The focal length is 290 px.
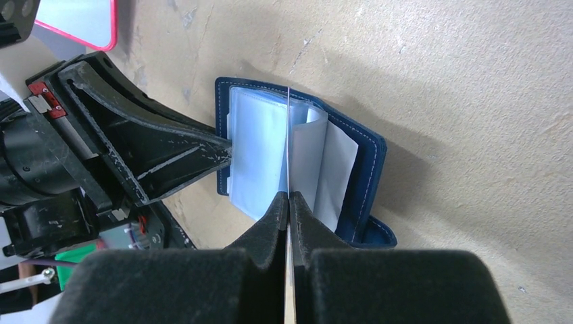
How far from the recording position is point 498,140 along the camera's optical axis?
0.125 m

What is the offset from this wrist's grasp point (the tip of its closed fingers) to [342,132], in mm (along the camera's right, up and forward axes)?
(30, 35, 18)

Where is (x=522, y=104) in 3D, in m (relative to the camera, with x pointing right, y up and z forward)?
(0.093, 0.025, 0.117)

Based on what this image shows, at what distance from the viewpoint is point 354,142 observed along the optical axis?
0.161m

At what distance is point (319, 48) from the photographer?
17.7cm

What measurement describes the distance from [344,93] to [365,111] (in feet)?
0.058

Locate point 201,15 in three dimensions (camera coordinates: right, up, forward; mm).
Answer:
(-78, 130, 251)

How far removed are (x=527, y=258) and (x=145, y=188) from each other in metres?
0.224

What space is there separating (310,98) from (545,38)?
0.112 m

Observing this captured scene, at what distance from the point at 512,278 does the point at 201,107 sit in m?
0.264

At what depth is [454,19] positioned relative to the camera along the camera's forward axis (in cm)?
12.6

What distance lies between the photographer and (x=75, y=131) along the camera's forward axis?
0.552 feet

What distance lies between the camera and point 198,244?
14.17 inches

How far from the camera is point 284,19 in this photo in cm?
19.0

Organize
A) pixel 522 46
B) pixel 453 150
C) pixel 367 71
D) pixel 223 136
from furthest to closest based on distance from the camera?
pixel 223 136, pixel 367 71, pixel 453 150, pixel 522 46

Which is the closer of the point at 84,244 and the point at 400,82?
the point at 400,82

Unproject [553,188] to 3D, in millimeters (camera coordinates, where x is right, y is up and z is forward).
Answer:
(105, -9, 116)

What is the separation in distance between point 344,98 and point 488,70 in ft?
0.238

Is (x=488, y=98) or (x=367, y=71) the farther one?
(x=367, y=71)

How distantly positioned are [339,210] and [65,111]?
6.47 inches

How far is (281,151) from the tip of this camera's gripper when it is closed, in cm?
4.7

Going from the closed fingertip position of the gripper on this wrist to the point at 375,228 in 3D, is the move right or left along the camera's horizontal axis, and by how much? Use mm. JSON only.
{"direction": "right", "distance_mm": 49}

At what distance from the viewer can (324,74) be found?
0.586 feet

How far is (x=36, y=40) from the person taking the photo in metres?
0.178

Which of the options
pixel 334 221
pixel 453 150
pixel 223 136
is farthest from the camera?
pixel 223 136

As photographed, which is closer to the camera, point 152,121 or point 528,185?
point 528,185

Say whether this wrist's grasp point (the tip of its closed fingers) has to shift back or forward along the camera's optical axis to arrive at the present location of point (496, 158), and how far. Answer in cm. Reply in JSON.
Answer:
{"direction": "back", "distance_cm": 2.3}
